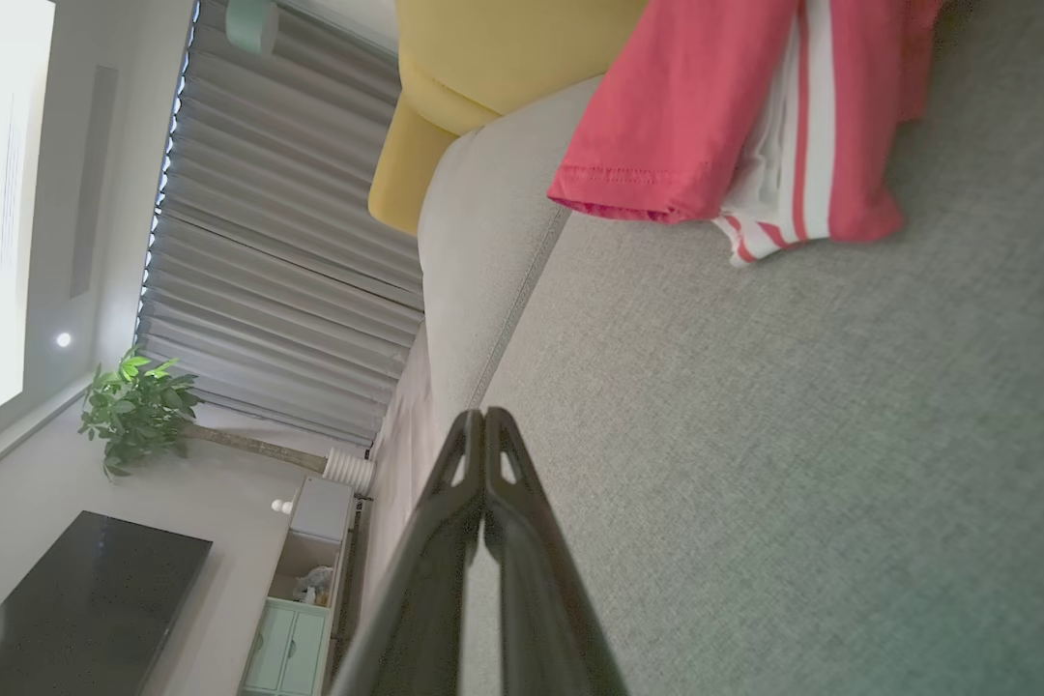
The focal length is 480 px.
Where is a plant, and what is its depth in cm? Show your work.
Location: (136, 402)
Edge pixels: (122, 475), (149, 369)
Span in pixels = sqrt((149 - 122)^2 + (475 - 369)^2) = 109 px
True span ≈ 70.0 cm
Distance = focal length * true span / span in pixels = 480 * 70.0 / 109 = 308.3 cm
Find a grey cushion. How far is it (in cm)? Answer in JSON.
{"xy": [807, 419], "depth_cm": 14.0}
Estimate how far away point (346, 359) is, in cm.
390.4
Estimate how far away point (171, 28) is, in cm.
283.6
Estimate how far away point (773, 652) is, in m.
0.130
